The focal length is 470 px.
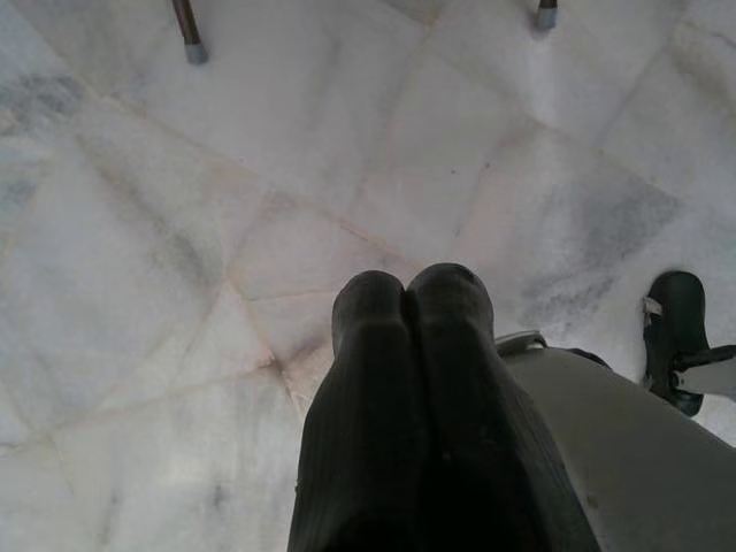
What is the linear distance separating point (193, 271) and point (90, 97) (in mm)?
284

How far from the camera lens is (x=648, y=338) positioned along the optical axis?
62.0cm

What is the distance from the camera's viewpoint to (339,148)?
629 mm

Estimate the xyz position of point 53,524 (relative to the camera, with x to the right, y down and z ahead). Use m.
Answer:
(-0.470, 0.370, 0.696)

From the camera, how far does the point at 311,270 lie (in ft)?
2.107

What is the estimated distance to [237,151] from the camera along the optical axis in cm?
64.0

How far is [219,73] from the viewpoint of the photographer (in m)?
0.636

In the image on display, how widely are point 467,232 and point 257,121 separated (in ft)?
1.053

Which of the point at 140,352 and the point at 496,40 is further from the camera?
the point at 140,352

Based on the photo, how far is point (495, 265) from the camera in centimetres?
62.6

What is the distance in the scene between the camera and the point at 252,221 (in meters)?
0.643

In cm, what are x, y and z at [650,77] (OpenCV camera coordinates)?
(36.2, -25.6, 60.3)

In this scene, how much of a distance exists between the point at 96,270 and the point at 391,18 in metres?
0.535

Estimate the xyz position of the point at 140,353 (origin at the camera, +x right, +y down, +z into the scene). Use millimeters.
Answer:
(-327, 112, 668)

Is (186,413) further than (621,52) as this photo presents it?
Yes

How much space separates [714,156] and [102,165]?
32.36 inches

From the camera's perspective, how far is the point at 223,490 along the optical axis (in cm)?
67.2

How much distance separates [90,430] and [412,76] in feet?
2.221

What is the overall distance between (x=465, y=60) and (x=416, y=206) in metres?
0.201

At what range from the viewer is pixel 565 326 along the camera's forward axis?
62.6cm
